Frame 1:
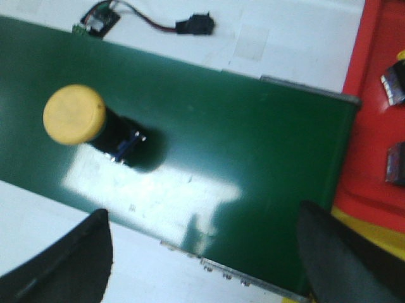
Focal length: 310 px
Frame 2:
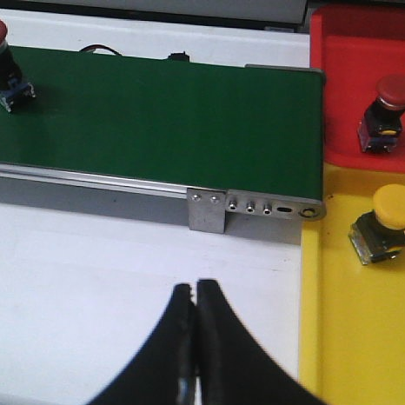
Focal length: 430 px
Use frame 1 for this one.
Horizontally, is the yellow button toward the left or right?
left

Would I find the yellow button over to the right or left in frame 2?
right

